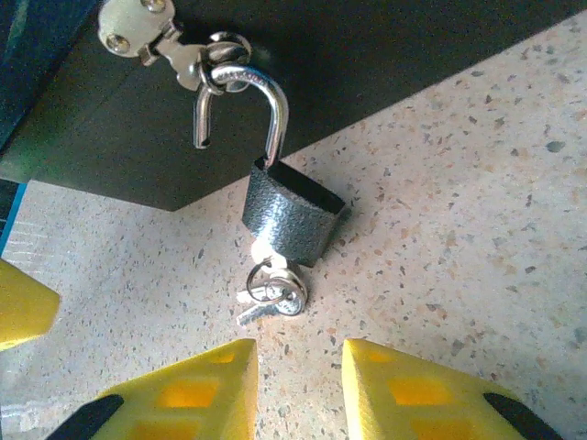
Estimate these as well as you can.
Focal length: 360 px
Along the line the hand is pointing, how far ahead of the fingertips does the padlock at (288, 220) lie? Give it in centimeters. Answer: Depth-wise, along the approach, the padlock at (288, 220) lies in front of the fingers by 3.2 centimeters.
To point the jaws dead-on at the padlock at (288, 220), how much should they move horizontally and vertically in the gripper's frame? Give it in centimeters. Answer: The sideways and vertical offset from the gripper's axis to the padlock at (288, 220) is 0.4 centimeters to the left and 2.4 centimeters up.
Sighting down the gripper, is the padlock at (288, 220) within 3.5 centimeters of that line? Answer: yes
